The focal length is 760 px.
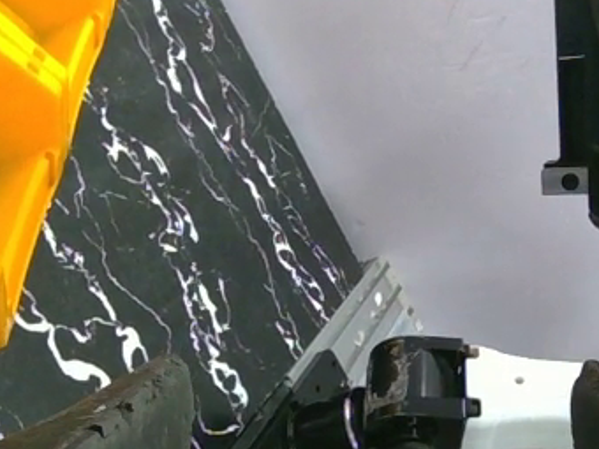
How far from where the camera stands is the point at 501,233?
758 mm

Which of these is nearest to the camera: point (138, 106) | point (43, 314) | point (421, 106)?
point (43, 314)

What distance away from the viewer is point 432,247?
31.22 inches

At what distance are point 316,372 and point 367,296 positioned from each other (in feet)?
0.489

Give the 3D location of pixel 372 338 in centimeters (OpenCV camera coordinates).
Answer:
(7.3, 11.3, 74.2)

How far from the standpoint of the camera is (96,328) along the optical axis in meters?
0.469

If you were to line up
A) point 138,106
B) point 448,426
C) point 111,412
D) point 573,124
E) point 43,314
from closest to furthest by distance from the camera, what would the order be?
point 111,412 → point 573,124 → point 43,314 → point 448,426 → point 138,106

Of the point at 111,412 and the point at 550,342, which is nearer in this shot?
the point at 111,412

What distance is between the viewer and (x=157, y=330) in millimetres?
510

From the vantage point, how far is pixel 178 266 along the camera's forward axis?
1.811 ft

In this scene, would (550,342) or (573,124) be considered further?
(550,342)

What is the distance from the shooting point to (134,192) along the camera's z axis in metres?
0.544

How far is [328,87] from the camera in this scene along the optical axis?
2.505 feet

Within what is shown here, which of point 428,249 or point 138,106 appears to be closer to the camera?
point 138,106

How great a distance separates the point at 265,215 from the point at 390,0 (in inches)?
9.15

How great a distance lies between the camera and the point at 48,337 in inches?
17.23

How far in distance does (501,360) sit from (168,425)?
41.4 centimetres

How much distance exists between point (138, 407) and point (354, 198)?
68.8 cm

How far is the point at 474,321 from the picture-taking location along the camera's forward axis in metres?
0.813

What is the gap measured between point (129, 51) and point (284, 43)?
0.663 ft

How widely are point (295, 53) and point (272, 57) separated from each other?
23 mm

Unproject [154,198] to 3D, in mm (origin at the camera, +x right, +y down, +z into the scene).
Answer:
(-101, -18, 559)

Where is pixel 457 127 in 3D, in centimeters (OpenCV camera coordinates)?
(15.4, -9.3, 73.2)
